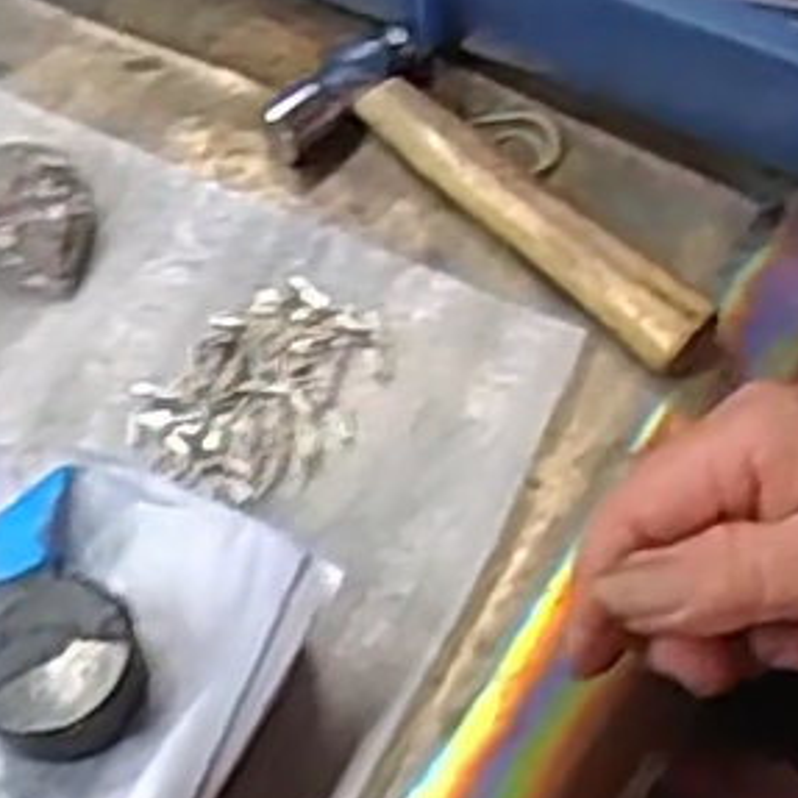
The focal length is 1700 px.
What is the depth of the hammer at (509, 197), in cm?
52.4
